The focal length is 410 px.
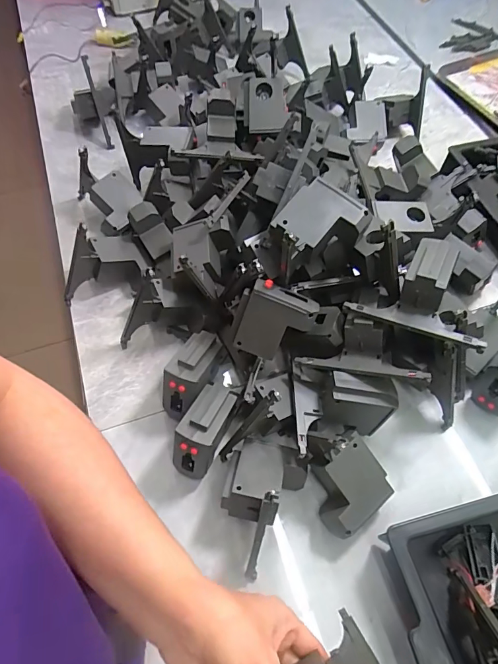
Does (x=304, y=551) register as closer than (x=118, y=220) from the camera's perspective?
Yes

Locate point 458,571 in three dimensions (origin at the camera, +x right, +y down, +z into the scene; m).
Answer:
(0.212, 0.243, 0.419)

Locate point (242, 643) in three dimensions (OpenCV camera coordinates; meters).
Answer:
(-0.004, 0.184, 0.244)

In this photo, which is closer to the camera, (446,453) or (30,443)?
(30,443)

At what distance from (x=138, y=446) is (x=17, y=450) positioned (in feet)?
0.746

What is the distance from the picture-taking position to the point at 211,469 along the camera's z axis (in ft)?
1.589

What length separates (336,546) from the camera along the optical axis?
1.453 feet

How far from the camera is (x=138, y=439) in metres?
0.490

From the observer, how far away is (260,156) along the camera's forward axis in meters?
0.592

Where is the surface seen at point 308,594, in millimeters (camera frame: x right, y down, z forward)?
(60, 266, 419)

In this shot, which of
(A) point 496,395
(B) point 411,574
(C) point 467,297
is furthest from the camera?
(C) point 467,297

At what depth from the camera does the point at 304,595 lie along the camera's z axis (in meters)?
0.418

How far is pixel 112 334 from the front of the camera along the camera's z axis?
566 millimetres

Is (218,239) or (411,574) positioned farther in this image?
(218,239)

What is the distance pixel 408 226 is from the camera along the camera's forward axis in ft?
1.719

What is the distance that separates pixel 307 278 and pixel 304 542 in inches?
11.60

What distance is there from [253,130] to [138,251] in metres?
0.245

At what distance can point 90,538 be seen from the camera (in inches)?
10.21

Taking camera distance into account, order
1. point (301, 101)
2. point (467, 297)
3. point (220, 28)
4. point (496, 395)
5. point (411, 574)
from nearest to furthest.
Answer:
point (411, 574) → point (496, 395) → point (467, 297) → point (301, 101) → point (220, 28)

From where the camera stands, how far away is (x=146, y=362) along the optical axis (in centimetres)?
54.4

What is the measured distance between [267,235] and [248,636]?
36.4 cm

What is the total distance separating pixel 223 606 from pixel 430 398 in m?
0.375

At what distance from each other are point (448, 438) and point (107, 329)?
46.4cm
